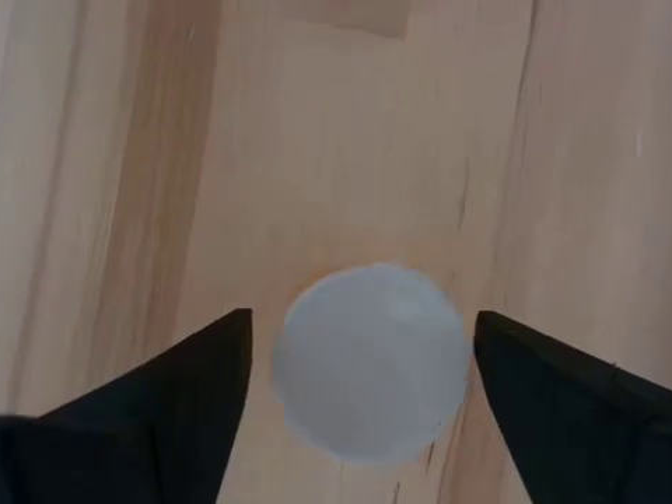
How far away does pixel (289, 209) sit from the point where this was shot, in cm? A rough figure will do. Roughly 17 centimetres.
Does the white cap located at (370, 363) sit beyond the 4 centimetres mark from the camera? Yep.
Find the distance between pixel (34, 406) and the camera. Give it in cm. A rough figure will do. Roughly 16 centimetres.
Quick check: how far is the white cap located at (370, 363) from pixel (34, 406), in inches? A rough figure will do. Roughly 5 inches.
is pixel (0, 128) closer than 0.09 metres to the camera Nope.
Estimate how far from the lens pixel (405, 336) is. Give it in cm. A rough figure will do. Roughly 10 centimetres.
